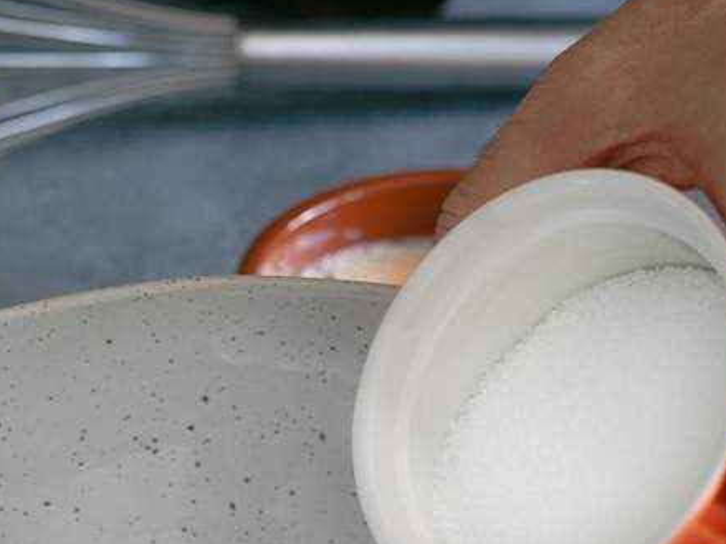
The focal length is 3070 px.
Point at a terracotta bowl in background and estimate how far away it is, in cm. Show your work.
Position in the image: (349, 219)
Endpoints: (238, 263), (462, 177)
Size in pixels = sqrt((462 - 238)^2 + (263 - 177)^2) = 240 px
True size ≈ 5.3 cm
Depth = focal length * true size / size in pixels = 3070 * 5.3 / 240 = 67.8 cm
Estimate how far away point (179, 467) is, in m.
0.641
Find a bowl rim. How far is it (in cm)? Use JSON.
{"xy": [450, 300], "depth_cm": 57.6}
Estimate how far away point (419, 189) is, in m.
0.688
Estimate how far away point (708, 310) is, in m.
0.534
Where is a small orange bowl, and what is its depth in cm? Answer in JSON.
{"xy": [480, 334], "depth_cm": 58.0}
